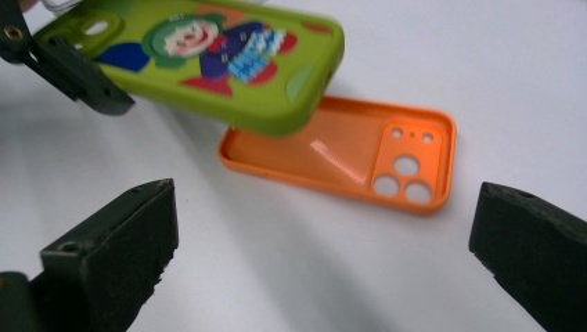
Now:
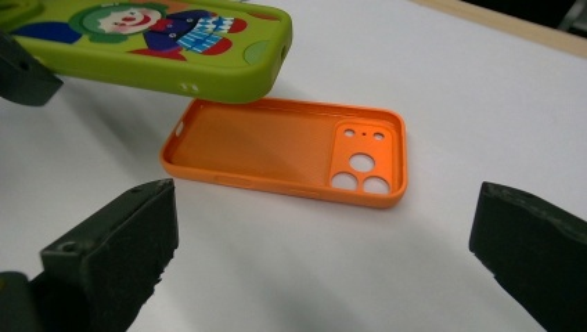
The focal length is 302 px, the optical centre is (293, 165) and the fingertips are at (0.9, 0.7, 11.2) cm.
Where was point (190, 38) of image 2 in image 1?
[240, 63]
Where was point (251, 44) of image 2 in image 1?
[295, 71]
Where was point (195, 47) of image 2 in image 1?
[243, 76]
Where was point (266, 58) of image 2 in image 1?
[306, 93]
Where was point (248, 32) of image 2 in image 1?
[296, 52]
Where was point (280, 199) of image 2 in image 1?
[323, 199]
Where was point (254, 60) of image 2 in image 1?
[293, 95]
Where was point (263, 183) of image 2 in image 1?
[308, 183]
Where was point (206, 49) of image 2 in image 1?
[252, 78]
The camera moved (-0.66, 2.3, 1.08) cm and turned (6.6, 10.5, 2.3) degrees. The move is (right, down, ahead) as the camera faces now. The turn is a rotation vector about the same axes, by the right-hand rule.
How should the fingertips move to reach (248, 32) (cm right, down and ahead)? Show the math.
Match in image 1: (296, 52)
Lens distortion: small
With the camera's turn undone = (296, 52) rotated by (-6.6, -10.5, -2.3) degrees = (237, 90)
Disparity in y = 90 - 32 = 58 px
Pixels from centre = 90 - 165 = -75 px
Depth = (focal length * move down - pixels from centre * move ahead) / disparity = (302 * 2.3 - (-75) * 1.08) / 58 = (694.6 - (-81)) / 58 = 775.6 / 58 = 13.4 cm
Right of the camera = (x - centre x) * depth / focal length = (248 - 293) * 13.4 / 302 = -2.0 cm
Down from the camera = (y - centre y) * depth / focal length = (32 - 165) * 13.4 / 302 = -5.9 cm
From the fingertips = (right, down, depth) - fingertips = (-2.0, -5.9, 13.4) - (0.9, 0.7, 11.2) = (-2.9, -6.6, 2.2) cm
Between the fingers? no
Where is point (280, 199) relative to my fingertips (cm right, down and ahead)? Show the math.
Match in image 1: (323, 199)
Lens distortion: small
With the camera's turn undone = (323, 199) rotated by (-6.6, -10.5, -2.3) degrees = (270, 235)
Disparity in y = 235 - 199 = 36 px
Pixels from centre = 235 - 165 = 70 px
Depth = (focal length * move down - pixels from centre * move ahead) / disparity = (302 * 2.3 - 70 * 1.08) / 36 = (694.6 - 75.6) / 36 = 619 / 36 = 17.2 cm
Right of the camera = (x - centre x) * depth / focal length = (280 - 293) * 17.2 / 302 = -0.7 cm
Down from the camera = (y - centre y) * depth / focal length = (199 - 165) * 17.2 / 302 = 1.9 cm
From the fingertips = (right, down, depth) - fingertips = (-0.7, 1.9, 17.2) - (0.9, 0.7, 11.2) = (-1.6, 1.2, 6.0) cm
Between the fingers? no
